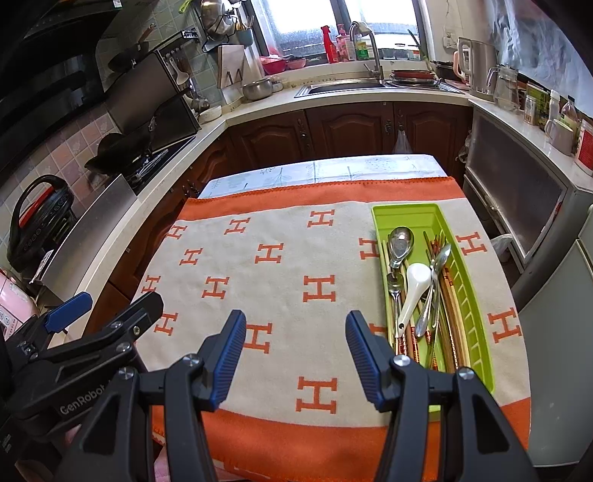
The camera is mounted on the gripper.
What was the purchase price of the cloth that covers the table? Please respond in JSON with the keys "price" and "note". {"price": null, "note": "The purchase price cannot be determined from the photo."}
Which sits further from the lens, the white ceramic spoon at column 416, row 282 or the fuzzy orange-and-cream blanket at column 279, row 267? The fuzzy orange-and-cream blanket.
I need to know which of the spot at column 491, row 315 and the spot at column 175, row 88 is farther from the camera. The spot at column 175, row 88.
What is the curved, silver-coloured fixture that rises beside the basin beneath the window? A kitchen faucet
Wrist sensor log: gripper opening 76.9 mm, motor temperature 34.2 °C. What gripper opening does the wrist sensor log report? The log reports a gripper opening of 76.9 mm.
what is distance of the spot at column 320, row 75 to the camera Approximately 1.135m.
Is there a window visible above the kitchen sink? Yes, there is a window above the sink.
